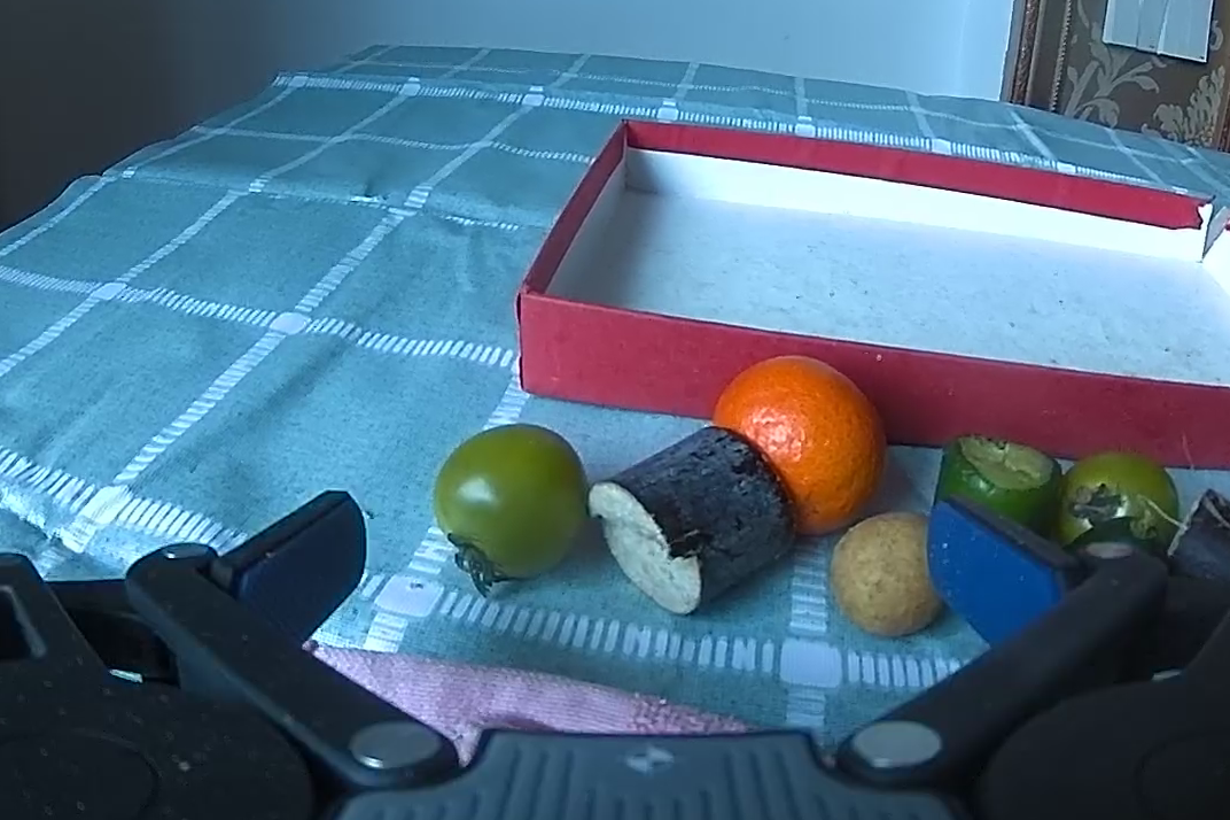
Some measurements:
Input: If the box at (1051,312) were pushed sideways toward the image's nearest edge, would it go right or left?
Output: right
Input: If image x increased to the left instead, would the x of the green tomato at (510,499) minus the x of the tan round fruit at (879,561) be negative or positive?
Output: positive
